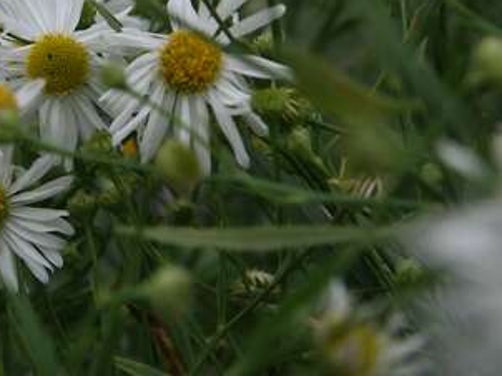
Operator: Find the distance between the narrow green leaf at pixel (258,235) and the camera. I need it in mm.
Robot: 262 mm
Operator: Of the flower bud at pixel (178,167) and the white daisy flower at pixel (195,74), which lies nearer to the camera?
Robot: The flower bud
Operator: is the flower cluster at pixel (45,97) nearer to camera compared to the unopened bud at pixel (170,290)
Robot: No
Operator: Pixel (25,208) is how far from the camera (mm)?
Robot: 331 mm
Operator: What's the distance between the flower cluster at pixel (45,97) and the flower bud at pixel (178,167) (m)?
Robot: 0.06 m
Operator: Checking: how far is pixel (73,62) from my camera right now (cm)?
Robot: 33 cm
